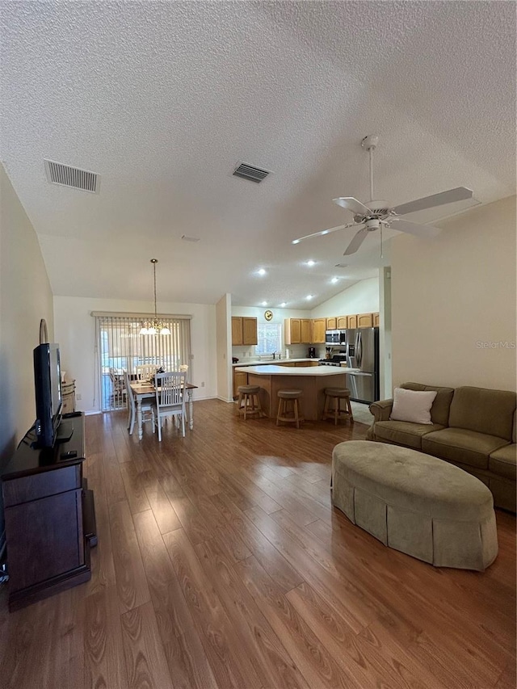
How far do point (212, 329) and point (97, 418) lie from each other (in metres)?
3.30

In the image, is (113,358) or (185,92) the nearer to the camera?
(185,92)

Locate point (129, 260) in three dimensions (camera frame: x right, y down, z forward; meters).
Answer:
(-2.22, -1.44, 4.79)

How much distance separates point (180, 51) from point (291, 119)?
85cm

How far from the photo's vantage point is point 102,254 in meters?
4.54

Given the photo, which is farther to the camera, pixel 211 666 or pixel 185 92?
pixel 185 92

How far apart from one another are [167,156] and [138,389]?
10.7 feet

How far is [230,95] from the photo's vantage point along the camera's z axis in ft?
6.06

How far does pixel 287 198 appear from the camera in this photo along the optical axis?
3.14m

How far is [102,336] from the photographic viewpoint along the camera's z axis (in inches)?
242

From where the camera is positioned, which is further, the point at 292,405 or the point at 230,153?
the point at 292,405

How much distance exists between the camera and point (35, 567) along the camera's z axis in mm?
1604

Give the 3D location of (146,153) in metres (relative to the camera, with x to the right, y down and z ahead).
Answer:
(-0.94, -1.60, 2.33)

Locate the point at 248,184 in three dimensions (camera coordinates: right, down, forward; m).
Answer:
(-0.10, -1.64, 2.86)

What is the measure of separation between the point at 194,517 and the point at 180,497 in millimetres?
362

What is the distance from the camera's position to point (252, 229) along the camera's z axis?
3.91 metres

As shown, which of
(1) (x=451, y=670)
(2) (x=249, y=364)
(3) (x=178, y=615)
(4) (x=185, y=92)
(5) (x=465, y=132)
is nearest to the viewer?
(1) (x=451, y=670)

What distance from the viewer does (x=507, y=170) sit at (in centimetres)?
264

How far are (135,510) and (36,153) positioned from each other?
309 cm

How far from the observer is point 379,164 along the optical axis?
2.60 meters

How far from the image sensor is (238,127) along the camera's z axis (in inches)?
83.2

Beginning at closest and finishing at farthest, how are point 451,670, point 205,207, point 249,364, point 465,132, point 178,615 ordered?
point 451,670, point 178,615, point 465,132, point 205,207, point 249,364

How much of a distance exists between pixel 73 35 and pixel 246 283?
5079 mm
